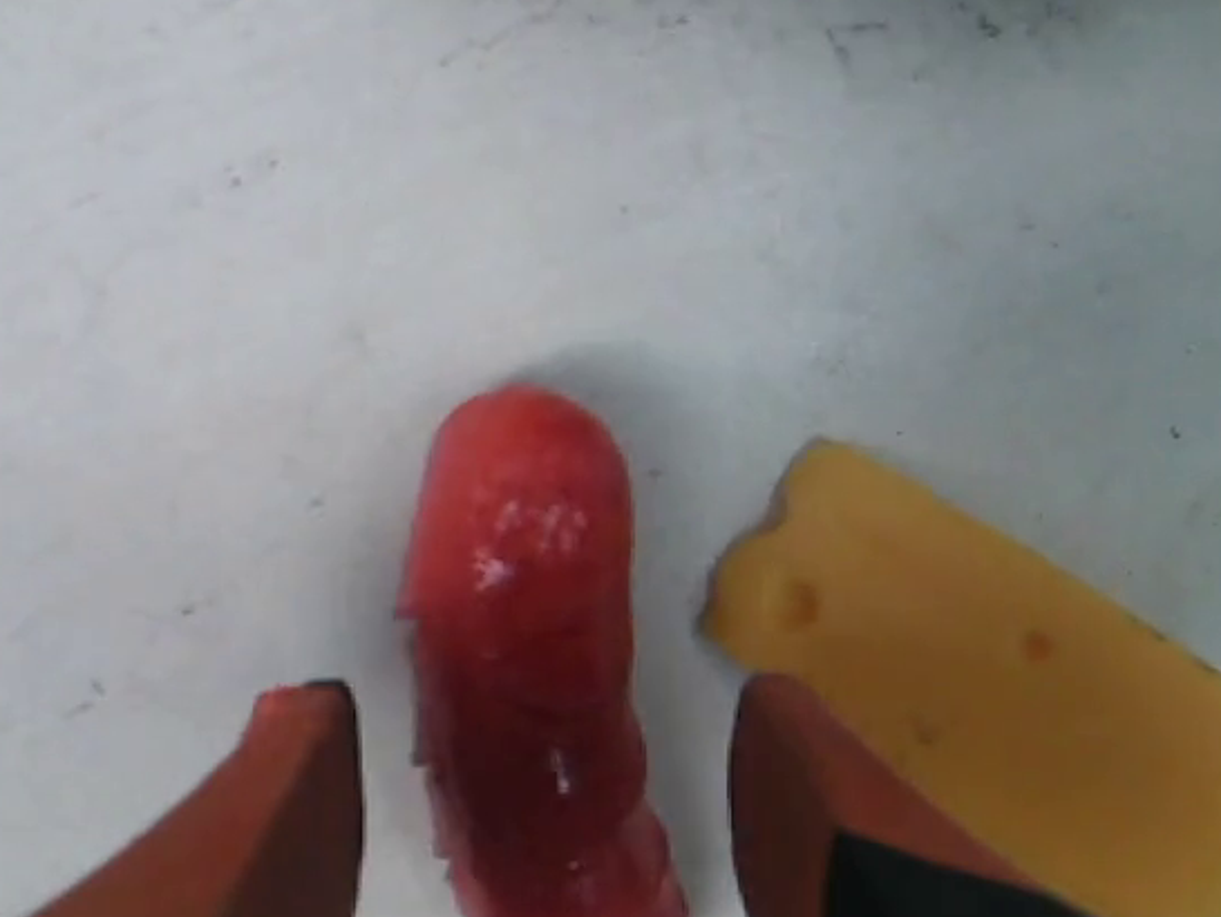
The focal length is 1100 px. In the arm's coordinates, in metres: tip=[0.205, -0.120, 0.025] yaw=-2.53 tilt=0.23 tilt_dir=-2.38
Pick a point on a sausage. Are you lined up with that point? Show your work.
Sausage: at (528, 658)
Going straight down, the gripper lands at: (536, 728)
Error right in the picture ~ 0.000 m
Error up in the picture ~ 0.009 m
Picture right, in the arm's axes = (cos(yaw), sin(yaw)) = (cos(-2.53), sin(-2.53)) = (-0.819, -0.574)
Picture up, in the arm's axes = (-sin(yaw), cos(yaw)) = (0.574, -0.819)
Move = error right * picture right + error up * picture up = 0.000 * (-0.819, -0.574) + 0.009 * (0.574, -0.819) = (0.005, -0.007) m
Target = tip + move = (0.205, -0.120) + (0.005, -0.007) = (0.210, -0.127) m
Distance to move = sqrt(0.005**2 + (-0.007)**2) = 0.009 m
Lined up (within 0.02 m)? 0.009 < 0.02, so yes
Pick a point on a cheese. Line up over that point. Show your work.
Cheese: at (998, 689)
Going straight down, the gripper lands at: (536, 728)
Error right in the picture ~ 0.055 m
Error up in the picture ~ 0.002 m
Picture right, in the arm's axes = (cos(yaw), sin(yaw)) = (cos(-2.53), sin(-2.53)) = (-0.819, -0.574)
Picture up, in the arm's axes = (-sin(yaw), cos(yaw)) = (0.574, -0.819)
Move = error right * picture right + error up * picture up = 0.055 * (-0.819, -0.574) + 0.002 * (0.574, -0.819) = (-0.044, -0.033) m
Target = tip + move = (0.205, -0.120) + (-0.044, -0.033) = (0.161, -0.153) m
Distance to move = sqrt((-0.044)**2 + (-0.033)**2) = 0.055 m
Lined up before the move (within 0.02 m)? 0.055 >= 0.02, so no
